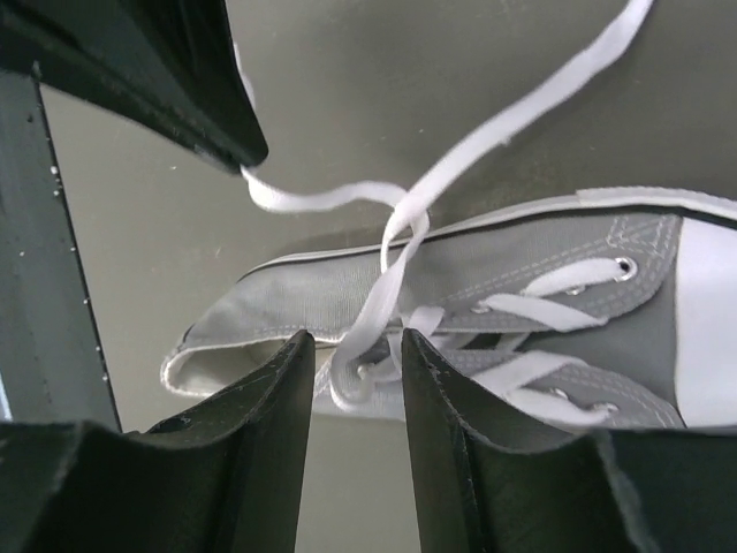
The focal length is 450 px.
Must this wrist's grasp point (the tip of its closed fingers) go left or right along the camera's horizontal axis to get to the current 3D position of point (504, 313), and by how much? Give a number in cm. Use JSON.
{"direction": "right", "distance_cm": 5.2}

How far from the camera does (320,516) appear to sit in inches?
10.43

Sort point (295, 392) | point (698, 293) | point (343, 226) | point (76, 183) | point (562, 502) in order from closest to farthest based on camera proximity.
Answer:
point (562, 502) → point (295, 392) → point (698, 293) → point (343, 226) → point (76, 183)

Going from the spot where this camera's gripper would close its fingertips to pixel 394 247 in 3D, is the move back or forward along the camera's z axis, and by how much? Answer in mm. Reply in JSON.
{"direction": "forward", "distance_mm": 41}

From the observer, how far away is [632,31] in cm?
17.2

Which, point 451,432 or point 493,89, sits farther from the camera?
point 493,89

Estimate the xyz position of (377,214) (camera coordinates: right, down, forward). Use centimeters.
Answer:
(0.4, -3.2, 22.4)

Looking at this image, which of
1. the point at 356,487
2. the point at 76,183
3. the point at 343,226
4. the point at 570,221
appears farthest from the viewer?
the point at 76,183

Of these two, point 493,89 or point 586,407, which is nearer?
point 586,407

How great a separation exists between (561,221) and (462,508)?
132 mm

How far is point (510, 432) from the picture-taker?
0.240 feet

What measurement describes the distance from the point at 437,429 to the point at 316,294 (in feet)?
0.411

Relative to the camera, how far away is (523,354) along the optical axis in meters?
0.154

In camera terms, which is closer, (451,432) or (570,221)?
(451,432)

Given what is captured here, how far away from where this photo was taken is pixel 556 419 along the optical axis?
0.155m

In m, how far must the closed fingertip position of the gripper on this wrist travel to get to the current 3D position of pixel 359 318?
0.009

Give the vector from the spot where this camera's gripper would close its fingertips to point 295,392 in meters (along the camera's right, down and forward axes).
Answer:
(-0.013, 0.006, -0.044)

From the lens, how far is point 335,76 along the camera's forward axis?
22.2cm

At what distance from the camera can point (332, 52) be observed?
8.71 inches

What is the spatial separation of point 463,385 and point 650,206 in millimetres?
106

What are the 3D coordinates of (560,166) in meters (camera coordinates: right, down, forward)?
(0.081, -0.048, 0.190)

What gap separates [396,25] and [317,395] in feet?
0.554

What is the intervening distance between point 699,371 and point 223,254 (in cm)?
23.1

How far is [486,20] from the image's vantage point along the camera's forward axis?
193 millimetres

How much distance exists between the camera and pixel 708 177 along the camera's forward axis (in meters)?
0.170

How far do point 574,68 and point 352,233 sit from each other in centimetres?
12.1

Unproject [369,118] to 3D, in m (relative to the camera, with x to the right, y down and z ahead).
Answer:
(0.000, -0.079, 0.219)
